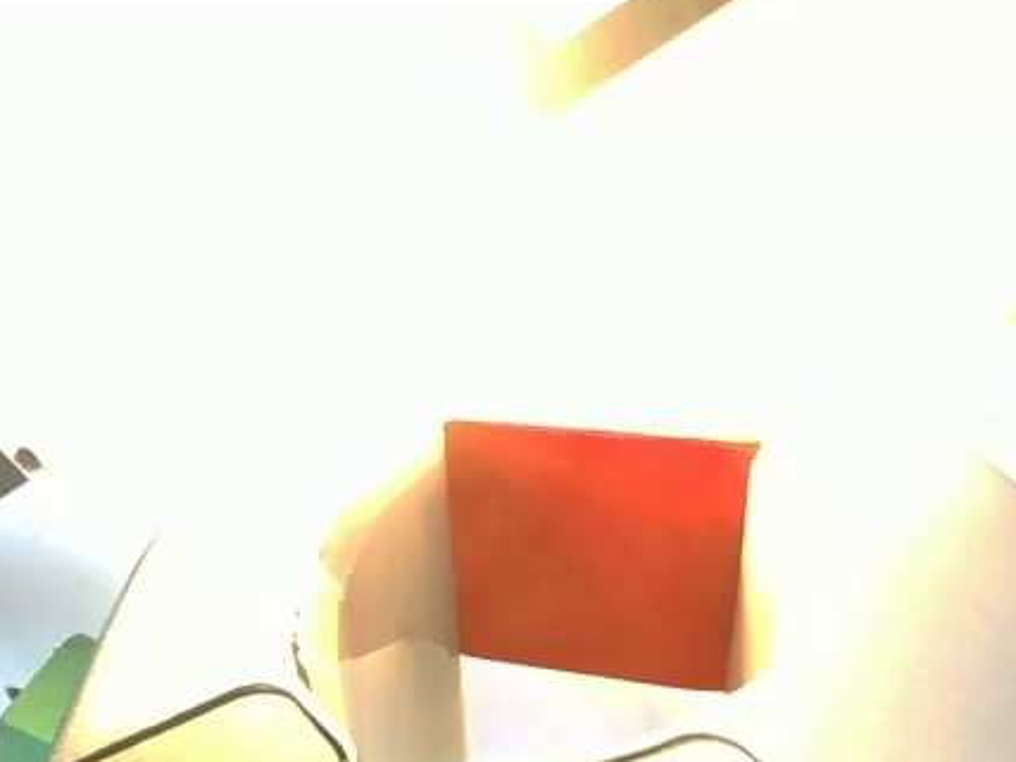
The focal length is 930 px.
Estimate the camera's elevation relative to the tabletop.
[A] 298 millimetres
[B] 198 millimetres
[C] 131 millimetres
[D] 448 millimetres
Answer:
B
